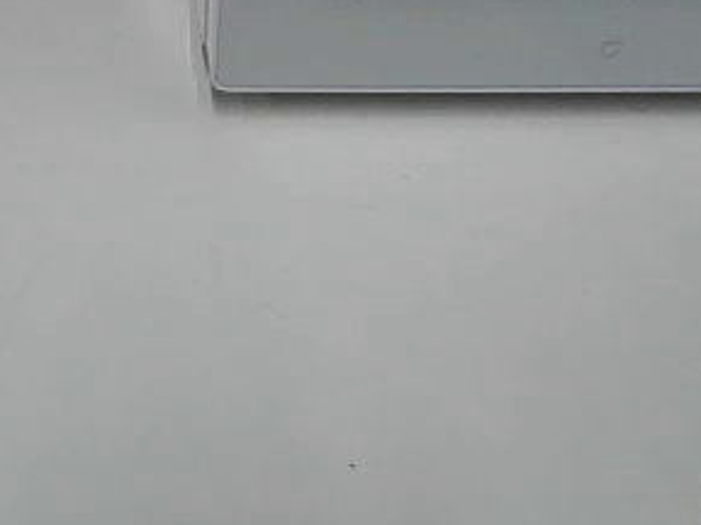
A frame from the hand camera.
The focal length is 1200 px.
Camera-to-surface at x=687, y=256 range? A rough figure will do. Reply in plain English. The distance between the lens and the surface at x=687, y=256 is 0.51 m.
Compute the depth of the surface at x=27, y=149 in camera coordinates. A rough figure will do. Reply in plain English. The depth of the surface at x=27, y=149 is 0.51 m.
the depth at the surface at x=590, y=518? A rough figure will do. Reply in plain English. Seen from the camera, the surface at x=590, y=518 lies at a depth of 0.42 m.
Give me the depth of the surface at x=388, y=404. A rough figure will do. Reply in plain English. Relative to the camera, the surface at x=388, y=404 sits at a depth of 0.44 m.
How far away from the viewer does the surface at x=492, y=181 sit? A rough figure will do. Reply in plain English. Judging by eye, the surface at x=492, y=181 is 0.53 m from the camera.
